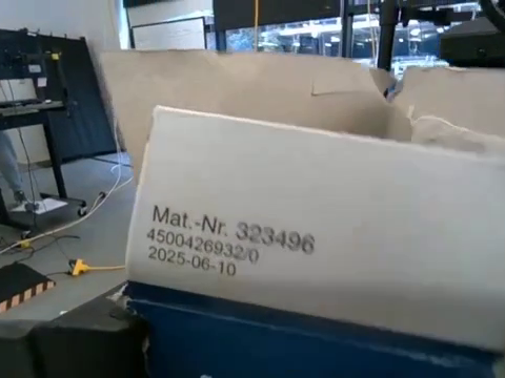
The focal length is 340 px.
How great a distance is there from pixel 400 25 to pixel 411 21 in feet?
0.117

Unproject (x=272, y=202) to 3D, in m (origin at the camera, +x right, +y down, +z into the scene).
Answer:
(0.003, 0.002, 0.061)

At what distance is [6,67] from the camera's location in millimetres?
2276

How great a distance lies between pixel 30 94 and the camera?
2.494 metres

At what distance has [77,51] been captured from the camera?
13.121 feet

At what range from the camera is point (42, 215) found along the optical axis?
9.598 feet

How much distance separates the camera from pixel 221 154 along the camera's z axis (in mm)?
63

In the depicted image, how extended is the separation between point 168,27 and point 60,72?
176.5cm

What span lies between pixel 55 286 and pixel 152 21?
131.86 inches

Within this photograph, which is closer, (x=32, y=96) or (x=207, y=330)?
(x=207, y=330)

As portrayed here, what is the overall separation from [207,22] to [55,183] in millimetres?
2403

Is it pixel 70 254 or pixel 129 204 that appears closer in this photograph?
pixel 70 254

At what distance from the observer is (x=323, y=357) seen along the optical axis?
58 millimetres

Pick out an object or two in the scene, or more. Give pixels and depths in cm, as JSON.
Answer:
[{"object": "table", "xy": [18, 108], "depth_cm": 240.4}]

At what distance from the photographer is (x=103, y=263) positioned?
2.250 m

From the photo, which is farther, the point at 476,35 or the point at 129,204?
the point at 129,204

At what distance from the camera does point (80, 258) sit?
7.624ft

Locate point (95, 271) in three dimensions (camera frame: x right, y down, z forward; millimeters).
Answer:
(-1003, 527, 2160)
